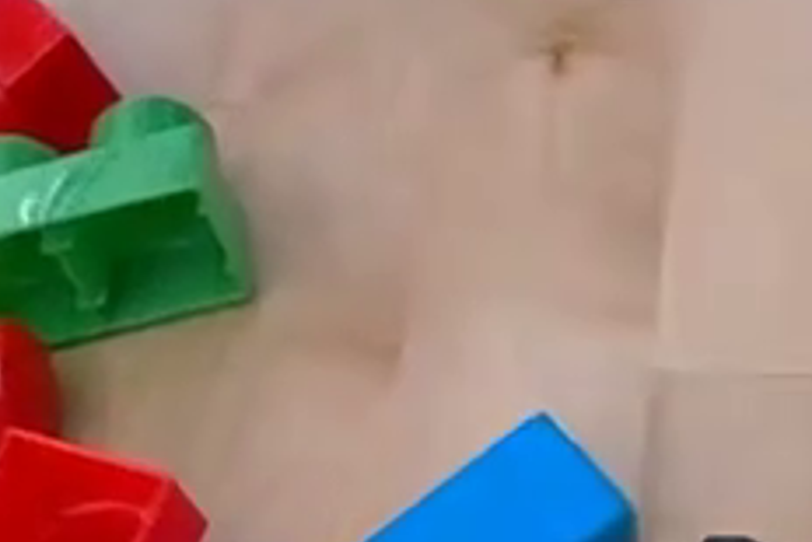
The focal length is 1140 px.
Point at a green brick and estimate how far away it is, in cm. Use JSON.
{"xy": [89, 246], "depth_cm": 21.8}
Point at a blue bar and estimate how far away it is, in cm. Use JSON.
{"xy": [516, 533], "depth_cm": 17.9}
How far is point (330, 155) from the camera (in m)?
0.245
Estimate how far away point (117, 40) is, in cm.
27.9
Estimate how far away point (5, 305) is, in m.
0.226
